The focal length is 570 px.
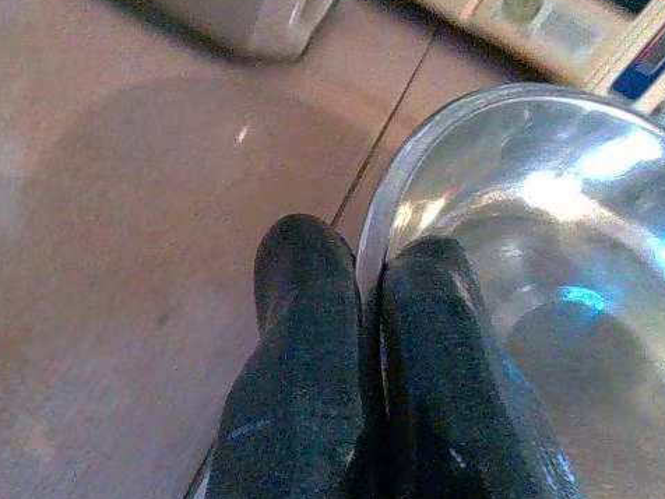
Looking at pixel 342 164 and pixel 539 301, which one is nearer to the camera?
pixel 539 301

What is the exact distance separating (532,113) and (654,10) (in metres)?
0.191

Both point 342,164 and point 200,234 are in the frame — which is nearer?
point 200,234

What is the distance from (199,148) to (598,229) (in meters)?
0.133

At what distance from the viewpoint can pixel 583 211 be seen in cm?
18.3

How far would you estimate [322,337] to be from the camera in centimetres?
6.7

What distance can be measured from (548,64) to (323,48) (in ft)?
0.444

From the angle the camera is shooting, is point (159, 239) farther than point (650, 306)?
No

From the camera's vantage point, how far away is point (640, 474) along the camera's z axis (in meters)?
0.148

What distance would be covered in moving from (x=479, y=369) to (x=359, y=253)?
0.038 metres

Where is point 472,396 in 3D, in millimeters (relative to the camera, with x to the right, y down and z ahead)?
(15, 16, 60)

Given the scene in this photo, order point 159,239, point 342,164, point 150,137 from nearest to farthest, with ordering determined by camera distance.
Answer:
point 159,239, point 150,137, point 342,164

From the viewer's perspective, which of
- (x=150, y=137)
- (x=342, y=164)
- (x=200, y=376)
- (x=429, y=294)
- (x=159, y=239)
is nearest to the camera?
(x=429, y=294)

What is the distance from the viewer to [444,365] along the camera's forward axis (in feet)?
0.211

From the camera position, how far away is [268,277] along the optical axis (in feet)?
0.302

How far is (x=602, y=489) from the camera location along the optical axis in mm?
139

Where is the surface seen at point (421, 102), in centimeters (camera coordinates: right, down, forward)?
(4.3, -7.1, 27.3)

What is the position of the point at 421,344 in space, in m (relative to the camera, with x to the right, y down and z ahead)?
(0.011, 0.012, 0.068)

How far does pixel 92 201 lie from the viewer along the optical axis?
150 millimetres

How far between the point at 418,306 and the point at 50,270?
9.6 centimetres

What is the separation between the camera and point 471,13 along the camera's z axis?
12.12 inches

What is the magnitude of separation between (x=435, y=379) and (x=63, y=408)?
0.275ft

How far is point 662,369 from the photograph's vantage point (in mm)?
174
